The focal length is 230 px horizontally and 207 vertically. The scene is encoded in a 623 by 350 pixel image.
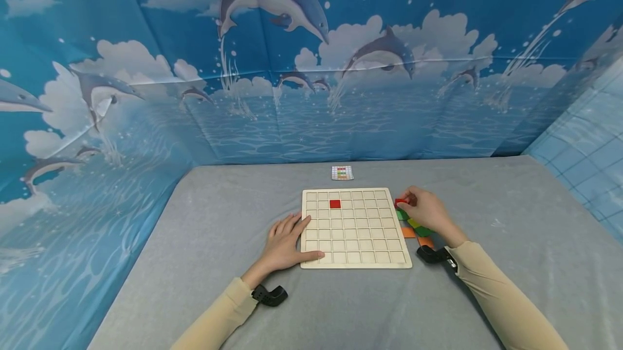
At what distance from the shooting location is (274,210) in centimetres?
58.7

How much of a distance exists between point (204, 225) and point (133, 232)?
6.06 inches

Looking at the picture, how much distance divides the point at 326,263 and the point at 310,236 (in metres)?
0.071

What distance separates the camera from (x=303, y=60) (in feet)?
1.495

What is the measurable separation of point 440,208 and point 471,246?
0.089 meters

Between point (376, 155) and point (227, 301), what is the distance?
0.550m

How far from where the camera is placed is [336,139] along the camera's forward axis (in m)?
0.623

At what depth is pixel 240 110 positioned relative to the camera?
56.1 centimetres

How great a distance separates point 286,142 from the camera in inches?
24.80

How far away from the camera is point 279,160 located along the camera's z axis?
69.8cm

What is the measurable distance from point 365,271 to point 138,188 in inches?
21.44

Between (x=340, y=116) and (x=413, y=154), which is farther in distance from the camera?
(x=413, y=154)

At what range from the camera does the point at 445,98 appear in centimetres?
52.8

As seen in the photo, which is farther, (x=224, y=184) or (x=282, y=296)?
(x=224, y=184)

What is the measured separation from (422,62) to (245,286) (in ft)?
1.923

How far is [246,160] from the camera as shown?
70.5cm

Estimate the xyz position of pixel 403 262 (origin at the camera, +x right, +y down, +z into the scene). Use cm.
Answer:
(20.1, 19.5, 46.2)

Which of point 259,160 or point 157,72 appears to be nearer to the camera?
point 157,72

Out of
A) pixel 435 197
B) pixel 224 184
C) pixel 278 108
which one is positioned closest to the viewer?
pixel 435 197

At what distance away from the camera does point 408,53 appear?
45.0cm

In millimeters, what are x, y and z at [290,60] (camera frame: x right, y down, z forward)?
(-25, -253, 461)

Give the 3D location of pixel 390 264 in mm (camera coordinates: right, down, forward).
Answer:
(174, 198, 462)

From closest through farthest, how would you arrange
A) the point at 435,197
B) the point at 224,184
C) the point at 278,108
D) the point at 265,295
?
the point at 265,295
the point at 435,197
the point at 278,108
the point at 224,184
